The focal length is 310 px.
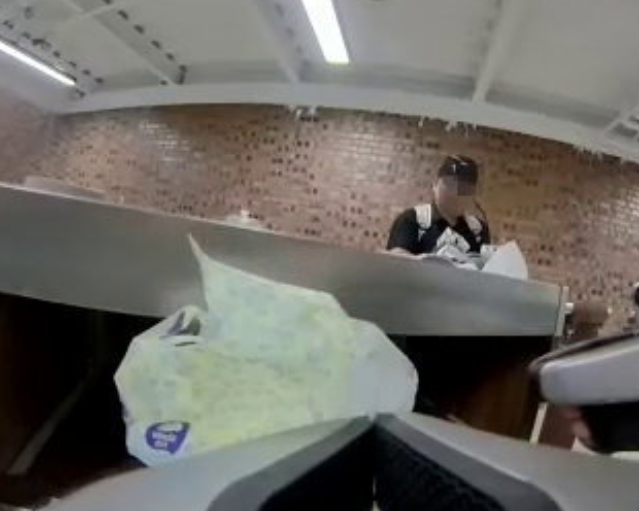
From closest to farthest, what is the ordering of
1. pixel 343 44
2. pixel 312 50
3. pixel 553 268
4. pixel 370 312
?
pixel 370 312, pixel 343 44, pixel 553 268, pixel 312 50

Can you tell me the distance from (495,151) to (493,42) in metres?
0.910

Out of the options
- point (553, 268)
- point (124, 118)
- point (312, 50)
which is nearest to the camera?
point (553, 268)

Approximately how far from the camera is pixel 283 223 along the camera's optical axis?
265.8 cm

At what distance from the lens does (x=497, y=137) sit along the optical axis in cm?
227.5

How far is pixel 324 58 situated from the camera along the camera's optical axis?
2571 mm

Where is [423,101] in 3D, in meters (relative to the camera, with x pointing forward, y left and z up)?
(2.427, -0.874, 1.341)

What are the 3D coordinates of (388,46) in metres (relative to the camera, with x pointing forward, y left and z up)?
(2.185, -0.519, 1.694)

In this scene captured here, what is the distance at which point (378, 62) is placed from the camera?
243.7cm

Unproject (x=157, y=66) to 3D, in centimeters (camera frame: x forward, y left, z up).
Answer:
(274.8, 167.7, 190.4)

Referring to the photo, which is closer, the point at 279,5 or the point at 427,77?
the point at 279,5

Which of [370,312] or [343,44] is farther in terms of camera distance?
[343,44]

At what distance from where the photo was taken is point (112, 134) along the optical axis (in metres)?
3.118

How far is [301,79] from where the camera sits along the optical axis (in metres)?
2.711

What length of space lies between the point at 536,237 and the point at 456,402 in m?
2.205

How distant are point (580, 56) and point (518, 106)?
710 millimetres

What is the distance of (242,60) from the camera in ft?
9.098

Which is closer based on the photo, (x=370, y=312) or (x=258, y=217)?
(x=370, y=312)

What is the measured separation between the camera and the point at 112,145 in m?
3.101

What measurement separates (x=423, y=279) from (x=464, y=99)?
8.887 ft

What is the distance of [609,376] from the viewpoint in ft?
0.366

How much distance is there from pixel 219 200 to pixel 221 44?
147.2 centimetres

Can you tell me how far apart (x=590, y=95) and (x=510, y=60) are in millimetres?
818
